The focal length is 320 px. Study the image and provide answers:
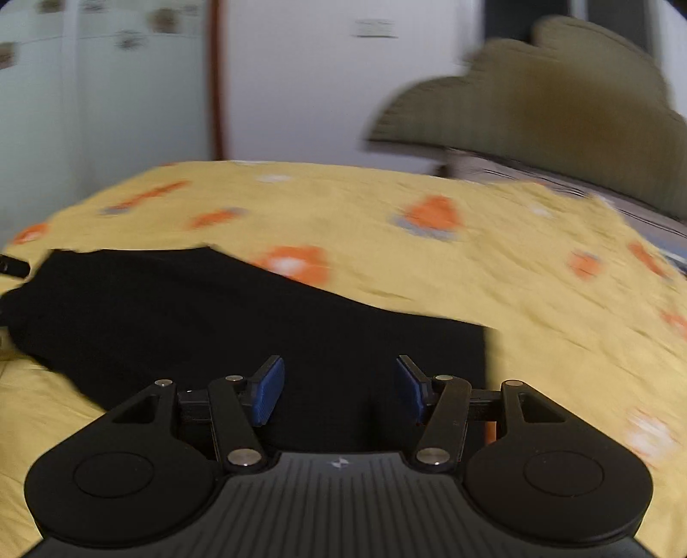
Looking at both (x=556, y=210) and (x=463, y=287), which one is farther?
(x=556, y=210)

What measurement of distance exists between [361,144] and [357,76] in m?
0.33

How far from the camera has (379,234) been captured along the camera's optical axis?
1.465ft

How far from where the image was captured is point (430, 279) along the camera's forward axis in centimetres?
35.2

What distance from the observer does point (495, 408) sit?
87 mm

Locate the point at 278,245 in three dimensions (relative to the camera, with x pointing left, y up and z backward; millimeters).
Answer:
(82, 55, -414)

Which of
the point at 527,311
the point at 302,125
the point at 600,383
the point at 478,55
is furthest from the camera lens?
the point at 302,125

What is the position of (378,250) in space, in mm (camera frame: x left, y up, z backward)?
(-47, 47, -407)

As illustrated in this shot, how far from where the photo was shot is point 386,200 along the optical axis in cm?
56.7

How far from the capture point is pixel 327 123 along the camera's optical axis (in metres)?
1.36

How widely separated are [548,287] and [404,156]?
3.827 feet

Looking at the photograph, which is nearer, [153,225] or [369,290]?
[369,290]

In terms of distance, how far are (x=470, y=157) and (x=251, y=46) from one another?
1.17 metres

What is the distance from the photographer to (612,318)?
28.5 cm

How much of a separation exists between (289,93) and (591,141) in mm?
1422

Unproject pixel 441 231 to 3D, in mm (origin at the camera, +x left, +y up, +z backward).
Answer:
(-150, 83, -461)

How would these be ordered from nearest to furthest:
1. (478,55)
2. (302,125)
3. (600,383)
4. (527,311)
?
(600,383), (527,311), (478,55), (302,125)

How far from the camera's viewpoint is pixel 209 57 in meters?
1.19

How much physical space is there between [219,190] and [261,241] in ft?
0.92

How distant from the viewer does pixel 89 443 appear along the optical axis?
0.158 ft

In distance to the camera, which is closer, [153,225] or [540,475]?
[540,475]

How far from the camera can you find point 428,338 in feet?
0.76

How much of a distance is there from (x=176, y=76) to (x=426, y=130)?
3.720ft
